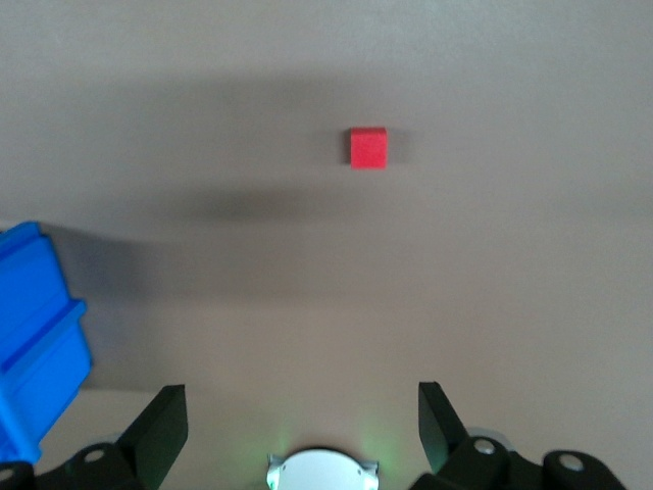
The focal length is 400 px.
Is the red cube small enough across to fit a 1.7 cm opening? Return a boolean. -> false
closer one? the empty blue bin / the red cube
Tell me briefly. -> The red cube is closer.
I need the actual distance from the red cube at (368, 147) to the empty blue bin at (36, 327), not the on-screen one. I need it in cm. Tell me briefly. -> Roughly 45.1 cm.
